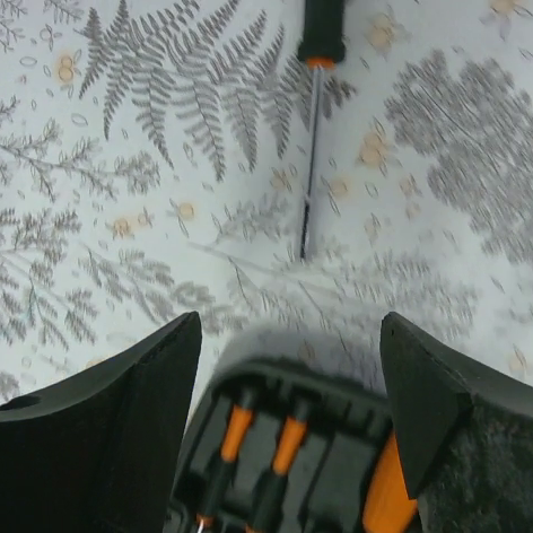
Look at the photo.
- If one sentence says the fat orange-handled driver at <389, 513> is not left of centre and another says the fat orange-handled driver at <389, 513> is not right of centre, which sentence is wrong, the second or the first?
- the second
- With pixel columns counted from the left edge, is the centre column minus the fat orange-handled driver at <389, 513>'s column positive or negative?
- negative
